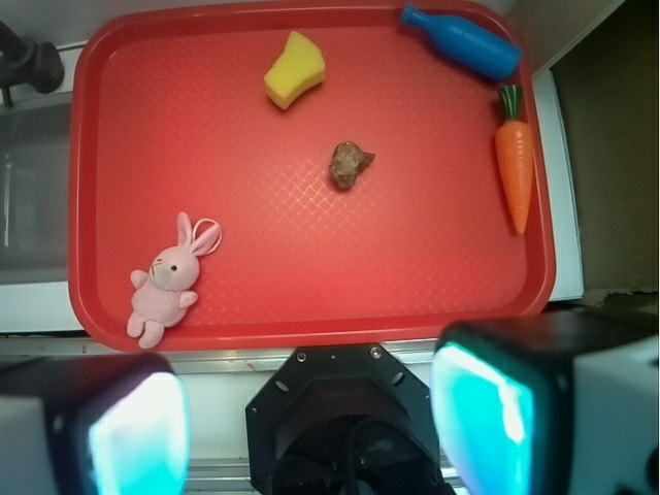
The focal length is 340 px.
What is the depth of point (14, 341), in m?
0.31
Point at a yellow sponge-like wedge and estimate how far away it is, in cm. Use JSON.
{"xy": [294, 68], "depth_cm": 30.0}
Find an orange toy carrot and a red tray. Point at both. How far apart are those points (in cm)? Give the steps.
Orange toy carrot: at (514, 170), depth ≈ 29.7 cm
Red tray: at (308, 277), depth ≈ 30.7 cm
Difference in the image plane ≈ 20.8 cm
Depth difference = 30.7 - 29.7 = 1.0 cm
Total distance = √(difference in the image plane² + depth difference²) = √(20.8² + 1.0²) = 20.8 cm
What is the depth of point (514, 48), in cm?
29.3
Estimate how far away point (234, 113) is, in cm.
31.9
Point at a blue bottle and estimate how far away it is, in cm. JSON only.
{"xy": [463, 44], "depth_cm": 29.8}
